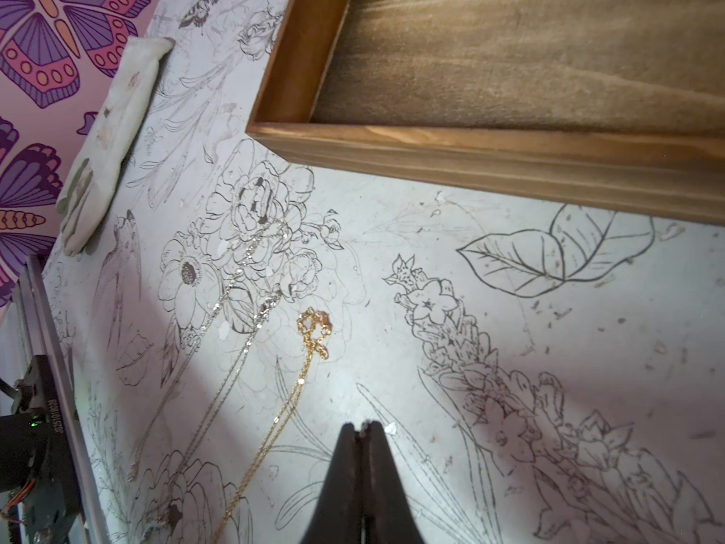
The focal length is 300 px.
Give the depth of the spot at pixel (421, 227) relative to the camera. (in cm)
14.8cm
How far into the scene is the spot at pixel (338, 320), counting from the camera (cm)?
16.2cm
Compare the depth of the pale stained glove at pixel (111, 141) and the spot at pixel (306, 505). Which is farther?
the pale stained glove at pixel (111, 141)
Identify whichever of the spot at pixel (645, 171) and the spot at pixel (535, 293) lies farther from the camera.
the spot at pixel (535, 293)
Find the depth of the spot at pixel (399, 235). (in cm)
15.3cm
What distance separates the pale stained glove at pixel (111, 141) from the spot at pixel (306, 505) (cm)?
41.5cm
